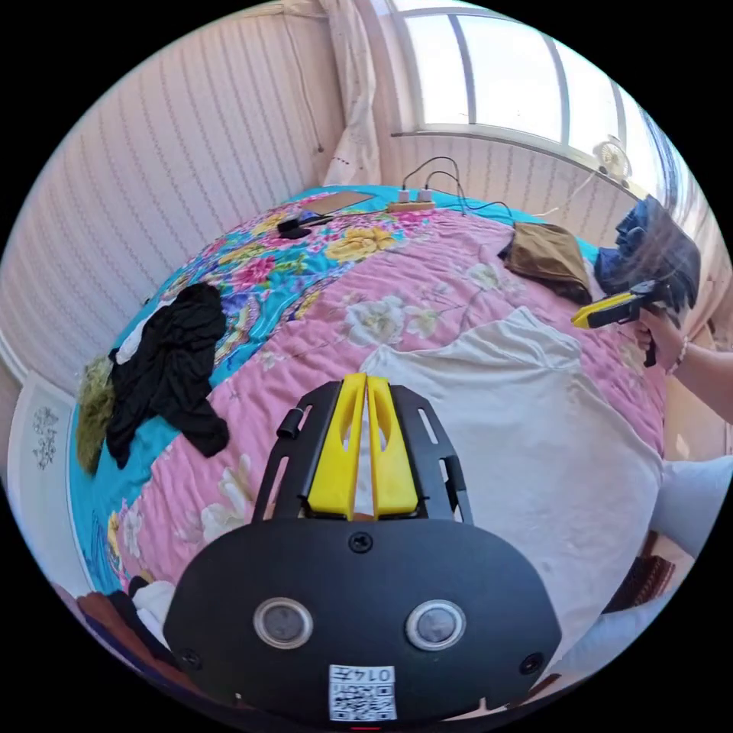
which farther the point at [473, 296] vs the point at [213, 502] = The point at [473, 296]
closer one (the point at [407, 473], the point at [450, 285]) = The point at [407, 473]
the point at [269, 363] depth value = 41.1 cm
